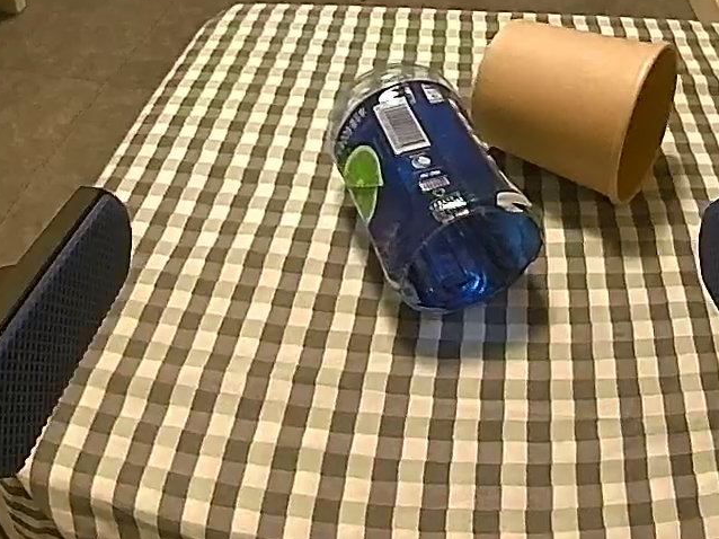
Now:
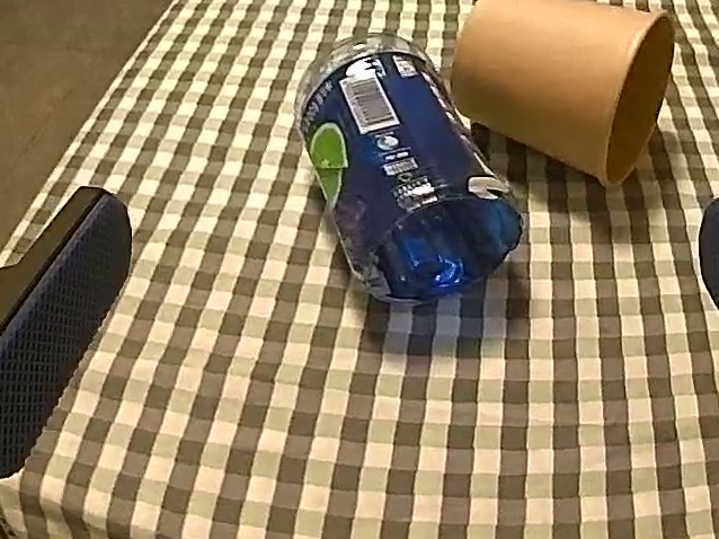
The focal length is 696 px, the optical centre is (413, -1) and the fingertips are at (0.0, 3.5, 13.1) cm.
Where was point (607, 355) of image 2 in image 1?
[622, 356]
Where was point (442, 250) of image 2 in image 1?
[467, 264]
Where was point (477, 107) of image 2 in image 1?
[494, 133]
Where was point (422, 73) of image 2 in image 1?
[448, 101]
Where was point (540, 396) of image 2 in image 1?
[561, 393]
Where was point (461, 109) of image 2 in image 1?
[481, 135]
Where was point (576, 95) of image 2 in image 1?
[586, 120]
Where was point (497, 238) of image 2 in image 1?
[517, 252]
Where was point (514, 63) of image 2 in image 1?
[528, 92]
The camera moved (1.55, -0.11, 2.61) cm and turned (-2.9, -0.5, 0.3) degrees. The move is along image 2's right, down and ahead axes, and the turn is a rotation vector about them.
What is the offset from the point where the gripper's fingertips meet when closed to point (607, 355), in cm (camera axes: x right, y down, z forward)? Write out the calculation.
In image 1: (622, 356)
Lens distortion: too large to triangulate
Estimated depth ≈ 24.2 cm
Right of the camera ≈ 7.7 cm
Down from the camera ≈ 14.1 cm
From the fingertips = (right, down, depth) − fingertips = (7.7, 14.1, 24.2) − (0.0, 3.5, 13.1) = (7.7, 10.6, 11.1) cm
Between the fingers? no
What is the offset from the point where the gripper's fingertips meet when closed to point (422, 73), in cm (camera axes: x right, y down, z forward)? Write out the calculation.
In image 1: (448, 101)
Lens distortion: small
Corrected for the turn = (448, 101) rotated by (2.9, 0.5, -0.3) degrees = (454, 65)
Shift in x = 454 − 422 = 32 px
Pixels from centre = 454 − 413 = 41 px
Depth = (focal length × move right − pixels from centre × move ahead) / shift = (696 × 1.55 − 41 × 2.61) / 32 = (1078.8 − 107.01) / 32 = 971.79 / 32 = 30.4 cm
Right of the camera = (x − centre x) × depth / focal length = (422 − 413) × 30.4 / 696 = 0.4 cm
Down from the camera = (y − centre y) × depth / focal length = (73 − (-1)) × 30.4 / 696 = 3.2 cm
From the fingertips = (right, down, depth) − fingertips = (0.4, 3.2, 30.4) − (0.0, 3.5, 13.1) = (0.4, -0.3, 17.3) cm
Between the fingers? no
